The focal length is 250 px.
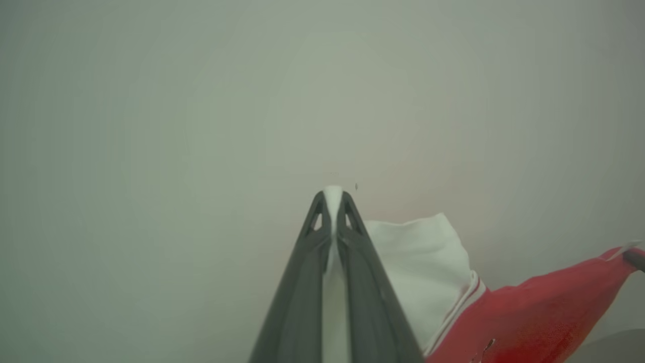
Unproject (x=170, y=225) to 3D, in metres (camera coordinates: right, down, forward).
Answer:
(-0.189, 0.042, 0.296)

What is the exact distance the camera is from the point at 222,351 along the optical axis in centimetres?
34.9

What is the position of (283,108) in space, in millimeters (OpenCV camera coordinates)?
(-49, -103, 302)

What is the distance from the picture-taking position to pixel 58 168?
0.25 m

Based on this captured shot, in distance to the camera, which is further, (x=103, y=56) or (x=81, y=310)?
(x=81, y=310)

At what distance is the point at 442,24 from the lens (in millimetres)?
267

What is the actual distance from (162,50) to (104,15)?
0.06 metres

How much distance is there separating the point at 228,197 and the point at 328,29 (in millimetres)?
232

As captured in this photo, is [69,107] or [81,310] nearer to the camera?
[69,107]

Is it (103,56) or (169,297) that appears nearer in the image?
(103,56)

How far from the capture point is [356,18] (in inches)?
10.26

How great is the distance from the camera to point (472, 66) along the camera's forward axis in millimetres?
281

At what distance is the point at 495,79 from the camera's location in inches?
11.16

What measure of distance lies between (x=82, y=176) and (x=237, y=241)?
0.617 ft

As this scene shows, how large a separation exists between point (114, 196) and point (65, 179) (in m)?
0.05

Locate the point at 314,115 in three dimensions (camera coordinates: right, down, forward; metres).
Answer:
(-0.011, -0.097, 0.310)

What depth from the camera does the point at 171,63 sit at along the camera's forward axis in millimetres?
262

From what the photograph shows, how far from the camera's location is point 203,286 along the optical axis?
32.2 cm

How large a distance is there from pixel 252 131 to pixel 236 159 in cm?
3.9

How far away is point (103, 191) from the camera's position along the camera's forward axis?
27.0 cm

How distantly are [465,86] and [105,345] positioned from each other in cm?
56.6
